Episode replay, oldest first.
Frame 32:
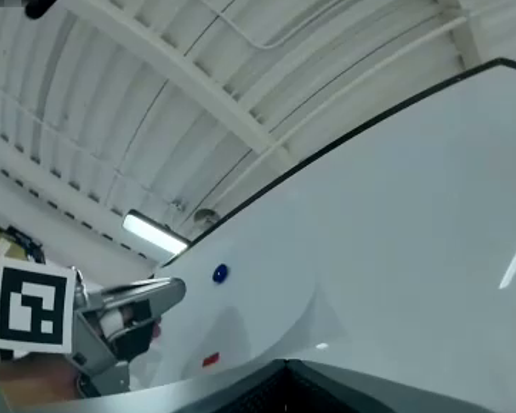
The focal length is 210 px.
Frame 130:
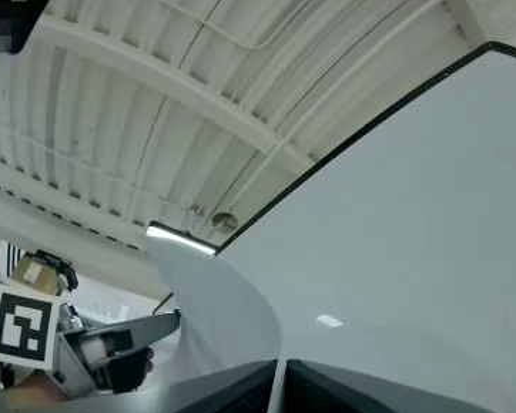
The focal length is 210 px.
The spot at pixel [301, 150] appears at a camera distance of one thousand six hundred twelve millimetres.
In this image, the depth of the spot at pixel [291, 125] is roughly one thousand four hundred ninety-nine millimetres.
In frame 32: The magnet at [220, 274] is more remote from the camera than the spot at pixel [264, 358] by one hundred thirty-three millimetres.
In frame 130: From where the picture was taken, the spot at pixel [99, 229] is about two thousand two hundred forty millimetres away.
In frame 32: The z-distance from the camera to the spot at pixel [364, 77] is one thousand forty-seven millimetres.
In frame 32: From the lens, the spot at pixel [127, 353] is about one hundred seventy-seven millimetres away.
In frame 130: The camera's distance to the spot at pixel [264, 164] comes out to one thousand four hundred forty-eight millimetres.
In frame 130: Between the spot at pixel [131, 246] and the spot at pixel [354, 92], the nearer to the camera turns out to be the spot at pixel [354, 92].
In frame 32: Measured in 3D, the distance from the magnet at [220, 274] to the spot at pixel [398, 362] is two hundred forty-two millimetres.
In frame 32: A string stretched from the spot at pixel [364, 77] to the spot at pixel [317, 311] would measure one thousand three hundred three millimetres.
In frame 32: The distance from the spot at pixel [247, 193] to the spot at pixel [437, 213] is one thousand seven hundred nineteen millimetres.
